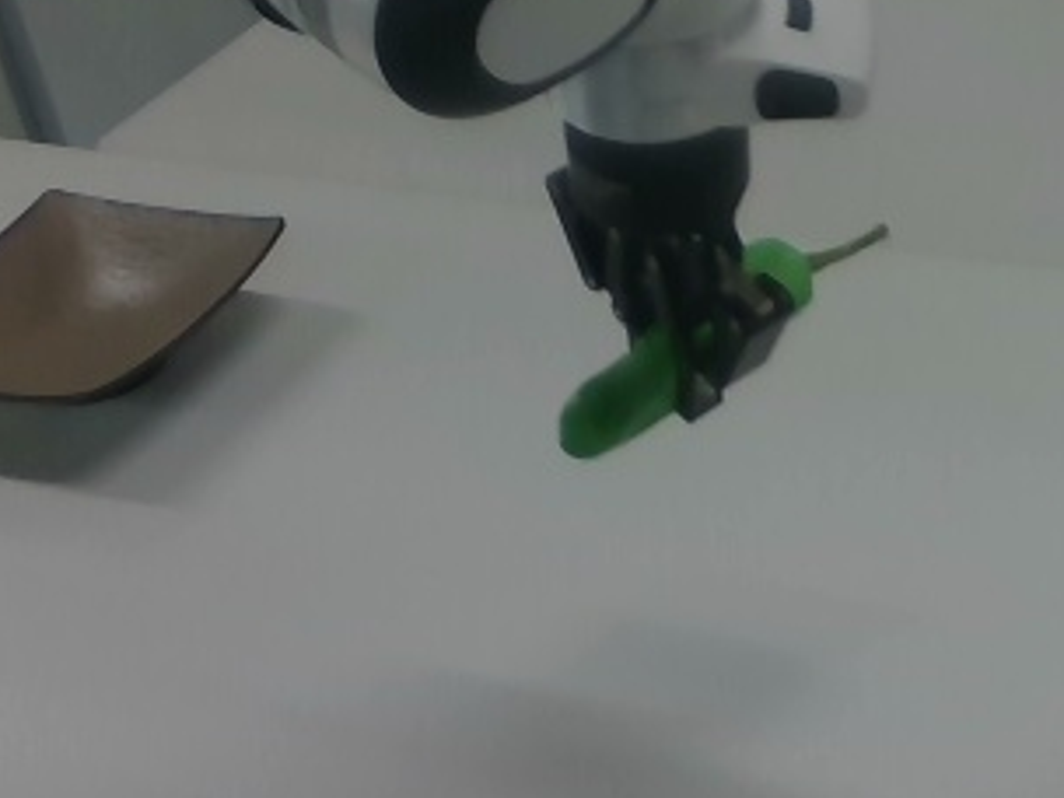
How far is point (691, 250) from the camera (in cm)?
86.3
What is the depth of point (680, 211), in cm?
84.1
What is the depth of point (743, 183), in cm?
86.1
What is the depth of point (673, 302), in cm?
89.0
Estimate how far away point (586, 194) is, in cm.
84.9
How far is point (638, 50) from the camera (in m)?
0.775
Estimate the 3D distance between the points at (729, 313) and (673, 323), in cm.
3.2
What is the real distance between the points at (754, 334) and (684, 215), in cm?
5.9
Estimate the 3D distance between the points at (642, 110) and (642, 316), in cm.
16.9
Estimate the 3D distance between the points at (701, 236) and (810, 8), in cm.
10.4
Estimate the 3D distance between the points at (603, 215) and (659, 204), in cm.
2.6
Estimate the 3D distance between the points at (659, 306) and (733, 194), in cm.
6.9
